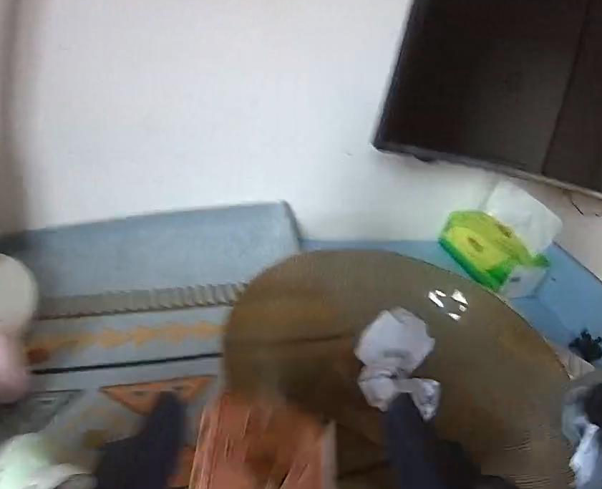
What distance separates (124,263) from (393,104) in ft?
0.95

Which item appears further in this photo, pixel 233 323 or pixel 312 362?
pixel 312 362

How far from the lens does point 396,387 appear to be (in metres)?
0.30

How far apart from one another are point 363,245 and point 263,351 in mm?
285

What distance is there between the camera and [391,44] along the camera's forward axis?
43.0 cm

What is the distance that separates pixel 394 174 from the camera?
20.76 inches

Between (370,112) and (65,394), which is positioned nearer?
(65,394)

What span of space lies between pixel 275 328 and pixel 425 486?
0.822ft

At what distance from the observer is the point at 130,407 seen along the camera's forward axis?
0.892ft

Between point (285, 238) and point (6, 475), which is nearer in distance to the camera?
point (6, 475)

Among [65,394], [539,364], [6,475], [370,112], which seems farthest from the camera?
[370,112]

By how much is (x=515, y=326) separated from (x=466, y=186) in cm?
29.1

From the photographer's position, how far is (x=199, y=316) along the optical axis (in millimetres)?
370

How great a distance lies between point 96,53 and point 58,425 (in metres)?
0.30

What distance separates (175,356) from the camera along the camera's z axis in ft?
1.06

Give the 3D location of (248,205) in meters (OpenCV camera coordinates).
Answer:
(-0.056, -0.042, 0.471)

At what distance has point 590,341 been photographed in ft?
1.53

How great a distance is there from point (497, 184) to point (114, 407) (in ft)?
1.84

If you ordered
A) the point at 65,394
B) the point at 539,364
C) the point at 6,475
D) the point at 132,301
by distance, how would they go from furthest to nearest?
the point at 132,301, the point at 539,364, the point at 65,394, the point at 6,475

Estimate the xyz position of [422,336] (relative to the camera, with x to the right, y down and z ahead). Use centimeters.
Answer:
(9.7, 7.1, 33.3)

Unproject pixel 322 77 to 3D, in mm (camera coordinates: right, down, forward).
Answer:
(23, -170, 424)

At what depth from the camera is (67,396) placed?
26.2 centimetres

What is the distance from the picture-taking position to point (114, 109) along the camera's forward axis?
36.1cm
